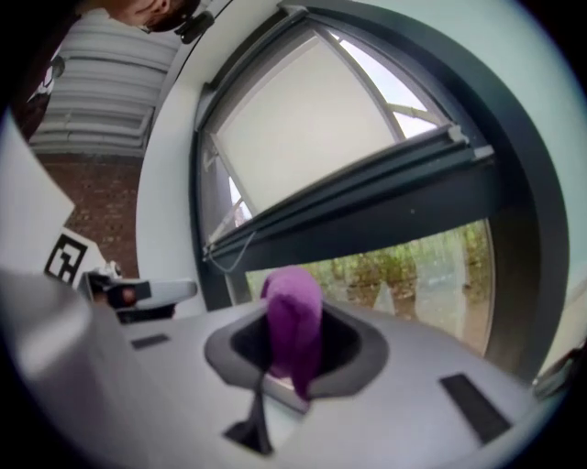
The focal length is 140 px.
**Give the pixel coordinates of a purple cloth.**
(294, 329)

